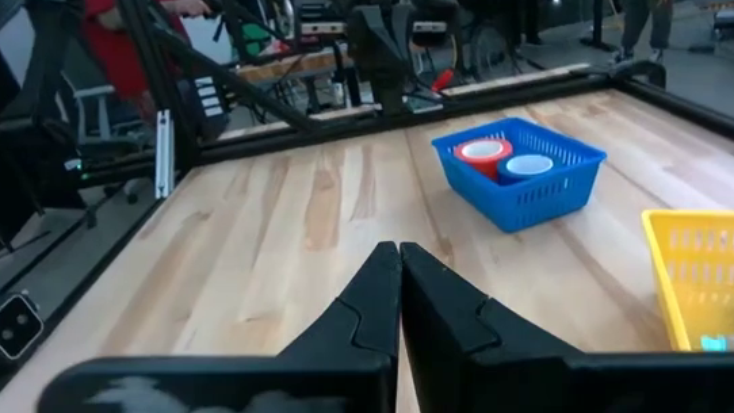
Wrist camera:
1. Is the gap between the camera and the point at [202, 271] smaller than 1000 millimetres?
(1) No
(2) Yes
(2) Yes
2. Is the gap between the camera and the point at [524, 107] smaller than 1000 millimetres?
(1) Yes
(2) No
(1) Yes
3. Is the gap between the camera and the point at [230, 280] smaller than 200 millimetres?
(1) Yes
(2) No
(2) No
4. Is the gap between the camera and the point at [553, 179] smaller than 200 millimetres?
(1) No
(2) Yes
(1) No
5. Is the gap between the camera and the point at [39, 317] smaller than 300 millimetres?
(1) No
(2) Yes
(1) No
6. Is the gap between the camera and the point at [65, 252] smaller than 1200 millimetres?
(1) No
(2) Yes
(1) No
